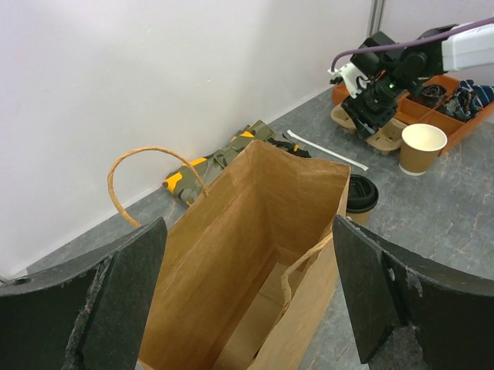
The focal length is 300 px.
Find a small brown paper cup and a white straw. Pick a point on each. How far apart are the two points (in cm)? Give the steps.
Small brown paper cup: at (424, 140), depth ≈ 64.9 cm
White straw: at (364, 167), depth ≈ 73.1 cm
Gap in the image plane ≈ 11.4 cm
Depth gap = 73.1 - 64.9 = 8.2 cm
Total distance = √(gap in the image plane² + depth gap²) = √(11.4² + 8.2²) = 14.0 cm
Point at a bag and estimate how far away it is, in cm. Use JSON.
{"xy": [224, 314], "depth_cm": 46.0}
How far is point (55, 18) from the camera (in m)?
0.47
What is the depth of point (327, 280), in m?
0.41
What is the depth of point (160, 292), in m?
0.31
